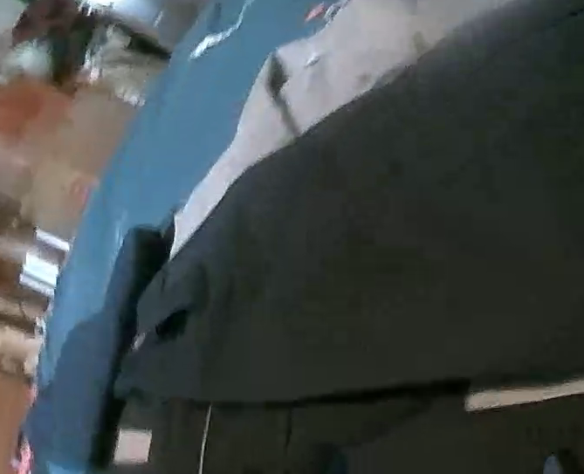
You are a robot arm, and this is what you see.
Of point <214, 408> and point <1, 328>, the one sitting further away is point <1, 328>.
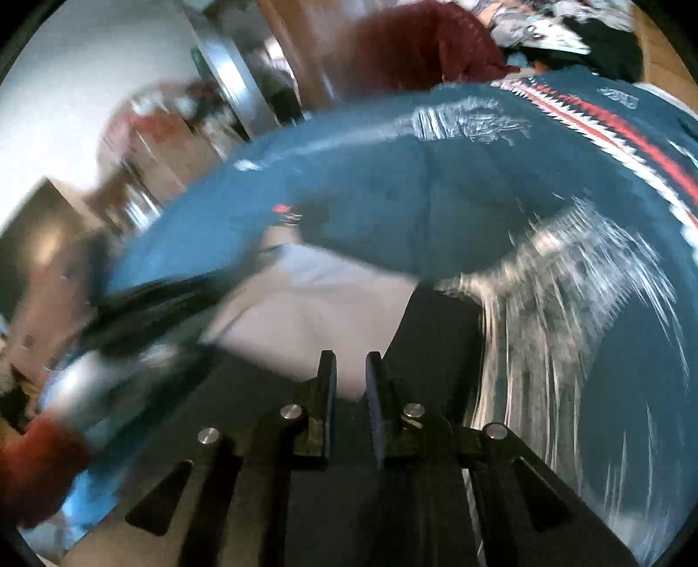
Of point <514, 156> and point <555, 201>, the one sitting further away is point <514, 156>.
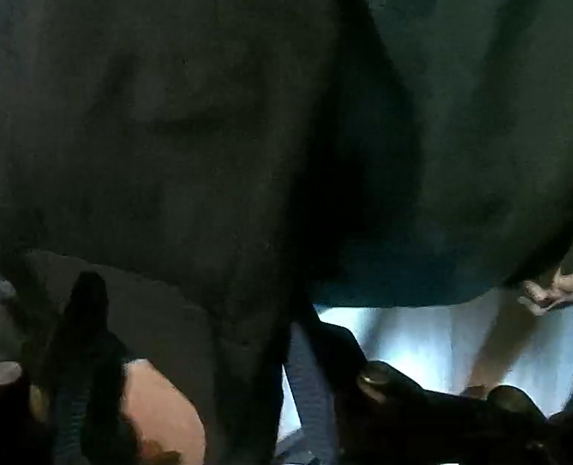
Of point <263, 274> and point <510, 423>, the one sitting further away is point <263, 274>.
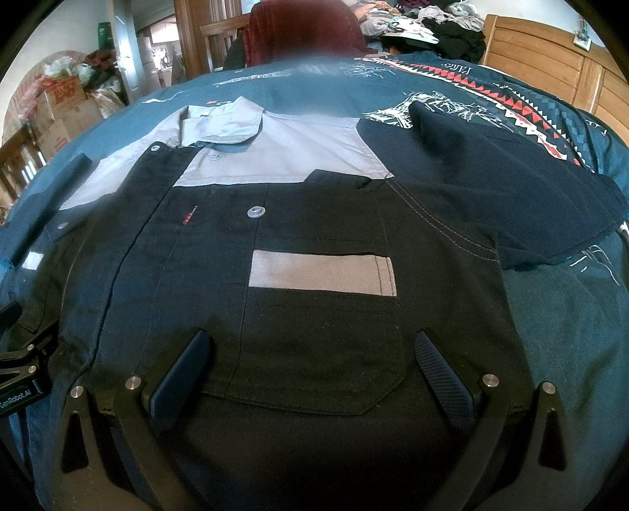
Of point <271, 356> and point <166, 276>, the one sitting further away is point <166, 276>.
